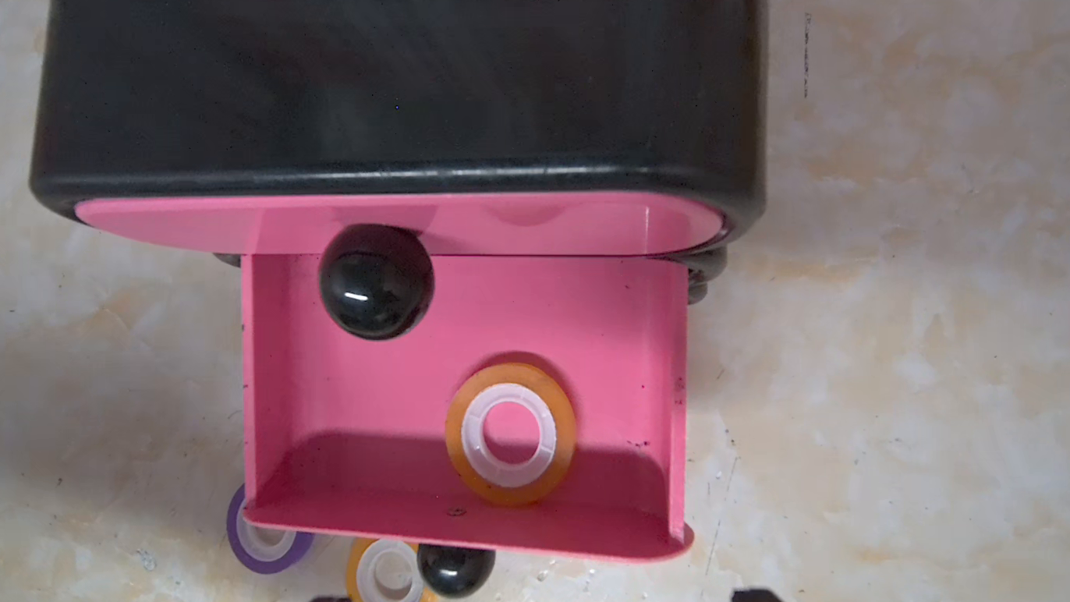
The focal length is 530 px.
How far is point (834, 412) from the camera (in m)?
0.26
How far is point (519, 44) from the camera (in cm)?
11.4
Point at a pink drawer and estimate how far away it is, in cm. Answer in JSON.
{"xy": [363, 396], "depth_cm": 23.4}
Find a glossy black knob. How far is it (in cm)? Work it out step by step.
Location: (377, 283)
Edges: (319, 282), (433, 282)
Apparent span = 433 - 319 = 114 px
Physical span ~ 3.0 cm
Distance = focal length * physical span / apparent span = 530 * 3.0 / 114 = 13.9 cm
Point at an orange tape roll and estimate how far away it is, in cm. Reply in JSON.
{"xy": [509, 436], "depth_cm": 22.1}
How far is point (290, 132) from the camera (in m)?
0.12
